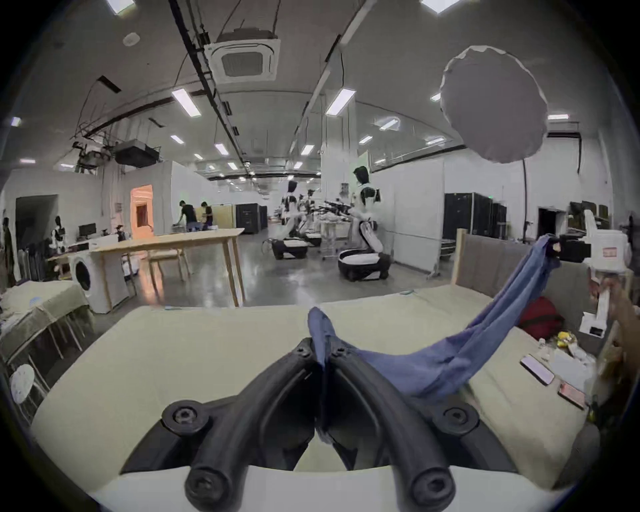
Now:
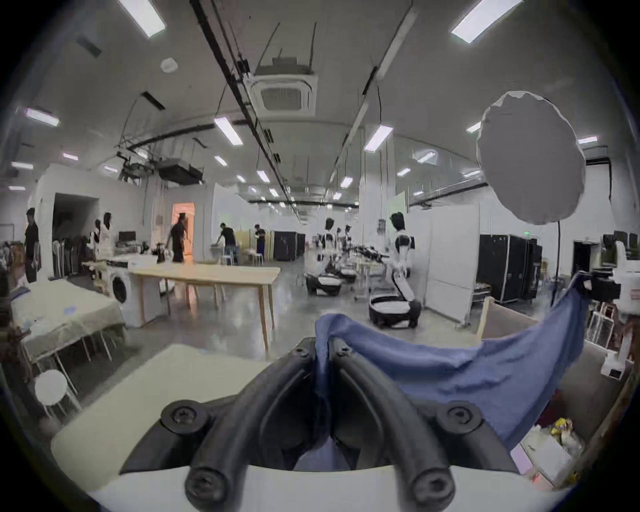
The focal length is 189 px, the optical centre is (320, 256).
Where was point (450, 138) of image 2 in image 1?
[414, 106]
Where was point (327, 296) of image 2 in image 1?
[295, 258]
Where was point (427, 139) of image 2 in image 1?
[390, 106]
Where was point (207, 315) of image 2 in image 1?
[174, 290]
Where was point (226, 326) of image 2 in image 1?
[195, 299]
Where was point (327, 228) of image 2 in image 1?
[290, 191]
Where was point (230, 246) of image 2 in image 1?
[192, 223]
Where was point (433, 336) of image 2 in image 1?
[405, 286]
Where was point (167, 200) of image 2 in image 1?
[125, 186]
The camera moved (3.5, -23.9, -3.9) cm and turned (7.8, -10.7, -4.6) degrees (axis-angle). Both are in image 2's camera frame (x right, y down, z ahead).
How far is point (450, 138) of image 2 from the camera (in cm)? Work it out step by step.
Match in image 1: (414, 106)
Lens distortion: too large to triangulate
Depth ≈ 491.1 cm
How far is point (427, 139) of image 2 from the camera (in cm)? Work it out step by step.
Match in image 1: (390, 106)
Lens distortion: too large to triangulate
Depth ≈ 544.4 cm
